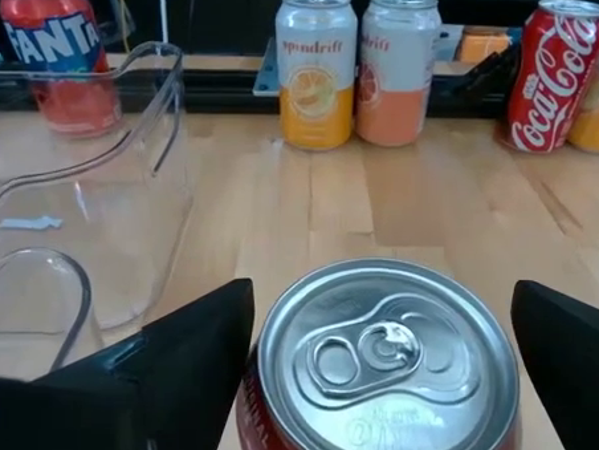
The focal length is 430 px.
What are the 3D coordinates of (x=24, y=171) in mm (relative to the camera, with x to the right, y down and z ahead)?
(-228, -44, 372)

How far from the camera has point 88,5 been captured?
37.3 cm

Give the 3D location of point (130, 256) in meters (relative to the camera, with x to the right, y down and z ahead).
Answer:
(-0.110, 0.021, 0.290)

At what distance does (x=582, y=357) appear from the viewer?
0.073 metres

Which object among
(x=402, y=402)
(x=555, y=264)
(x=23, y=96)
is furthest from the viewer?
(x=23, y=96)

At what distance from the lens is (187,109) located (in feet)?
1.501

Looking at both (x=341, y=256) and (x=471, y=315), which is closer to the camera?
(x=471, y=315)

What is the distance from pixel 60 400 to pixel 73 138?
0.420 metres

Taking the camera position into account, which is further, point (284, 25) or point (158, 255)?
point (284, 25)

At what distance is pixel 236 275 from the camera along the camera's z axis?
0.277 meters

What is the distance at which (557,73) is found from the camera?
340 mm

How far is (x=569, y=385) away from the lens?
0.078m

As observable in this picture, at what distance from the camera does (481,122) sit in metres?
0.442

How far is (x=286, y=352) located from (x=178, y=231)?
0.761 ft

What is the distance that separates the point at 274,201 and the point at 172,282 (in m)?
0.103

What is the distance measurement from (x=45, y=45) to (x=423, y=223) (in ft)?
1.085

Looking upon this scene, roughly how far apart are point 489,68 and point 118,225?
14.73 inches

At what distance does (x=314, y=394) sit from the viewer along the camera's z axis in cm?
8.9

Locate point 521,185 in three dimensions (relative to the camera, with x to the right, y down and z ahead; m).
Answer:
(0.190, -0.034, 0.353)

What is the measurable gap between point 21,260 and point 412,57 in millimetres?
319

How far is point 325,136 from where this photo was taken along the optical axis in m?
0.380

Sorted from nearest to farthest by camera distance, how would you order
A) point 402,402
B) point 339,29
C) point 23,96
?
point 402,402 → point 339,29 → point 23,96

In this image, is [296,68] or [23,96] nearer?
[296,68]
